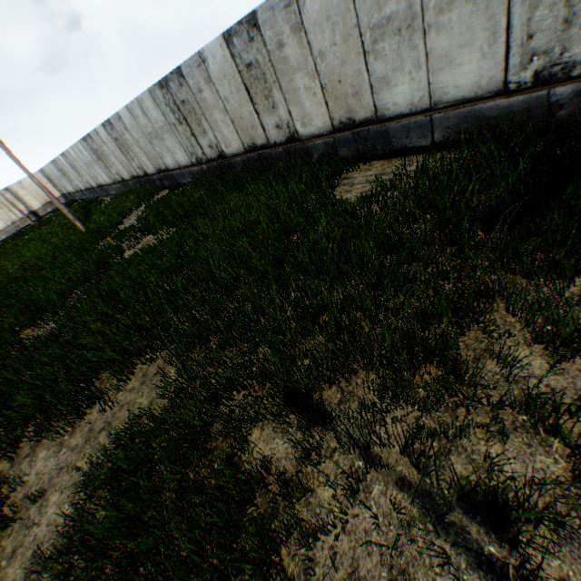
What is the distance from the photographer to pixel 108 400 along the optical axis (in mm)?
4449

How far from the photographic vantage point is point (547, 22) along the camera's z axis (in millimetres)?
4289

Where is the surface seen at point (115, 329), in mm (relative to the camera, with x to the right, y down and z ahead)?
(-3252, 718, 5406)

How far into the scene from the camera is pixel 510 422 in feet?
7.92

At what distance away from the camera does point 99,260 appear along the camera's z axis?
369 inches

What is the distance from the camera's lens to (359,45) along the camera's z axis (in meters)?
5.88

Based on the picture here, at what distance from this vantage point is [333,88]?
267 inches

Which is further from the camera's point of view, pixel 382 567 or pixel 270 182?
pixel 270 182

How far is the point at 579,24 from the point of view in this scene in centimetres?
414

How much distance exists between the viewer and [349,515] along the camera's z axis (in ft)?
7.84

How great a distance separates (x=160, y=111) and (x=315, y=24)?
7704 mm

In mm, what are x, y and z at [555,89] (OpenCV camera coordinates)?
(4274, -3247, 4691)

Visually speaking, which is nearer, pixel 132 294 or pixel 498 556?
pixel 498 556

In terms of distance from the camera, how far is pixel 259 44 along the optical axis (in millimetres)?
7098

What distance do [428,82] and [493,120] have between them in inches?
56.4

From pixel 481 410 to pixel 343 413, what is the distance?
1.23 metres

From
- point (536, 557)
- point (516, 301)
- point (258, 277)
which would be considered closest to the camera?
point (536, 557)

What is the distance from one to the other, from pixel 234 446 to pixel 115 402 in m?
2.57

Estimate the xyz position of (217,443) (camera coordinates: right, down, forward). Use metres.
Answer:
(-0.84, 1.76, 3.35)

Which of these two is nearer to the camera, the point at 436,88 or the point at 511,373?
the point at 511,373

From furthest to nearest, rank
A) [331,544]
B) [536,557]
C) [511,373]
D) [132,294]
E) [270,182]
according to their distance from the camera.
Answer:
[270,182], [132,294], [511,373], [331,544], [536,557]

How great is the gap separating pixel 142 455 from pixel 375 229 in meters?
4.62

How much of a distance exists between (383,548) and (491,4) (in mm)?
7174
